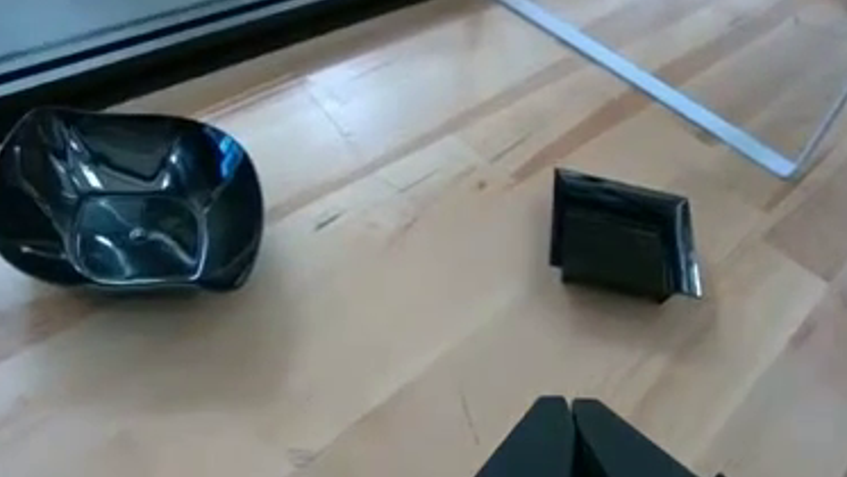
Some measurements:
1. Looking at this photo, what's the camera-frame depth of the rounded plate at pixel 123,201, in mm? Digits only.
257
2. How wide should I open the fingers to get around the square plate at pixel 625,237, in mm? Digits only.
62
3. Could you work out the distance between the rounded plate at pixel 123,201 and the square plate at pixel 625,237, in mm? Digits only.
195
